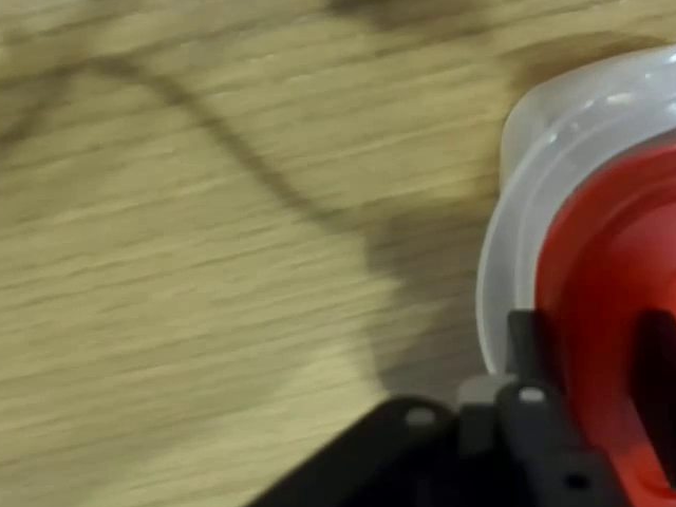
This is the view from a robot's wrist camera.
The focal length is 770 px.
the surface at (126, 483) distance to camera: 302 millimetres
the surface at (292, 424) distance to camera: 289 millimetres
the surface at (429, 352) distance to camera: 273 millimetres
